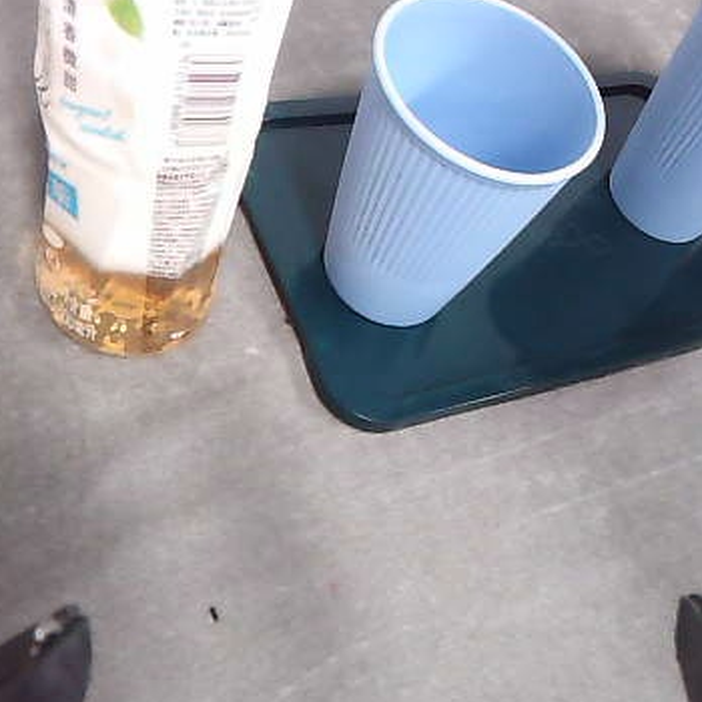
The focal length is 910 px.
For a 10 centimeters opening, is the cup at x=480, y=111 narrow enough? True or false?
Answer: true
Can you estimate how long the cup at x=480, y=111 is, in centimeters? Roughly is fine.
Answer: 12 centimeters
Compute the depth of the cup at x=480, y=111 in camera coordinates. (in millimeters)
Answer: 352 millimeters
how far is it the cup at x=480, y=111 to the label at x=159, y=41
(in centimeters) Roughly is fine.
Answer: 16 centimeters
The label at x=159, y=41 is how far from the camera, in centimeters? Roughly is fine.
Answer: 22 centimeters
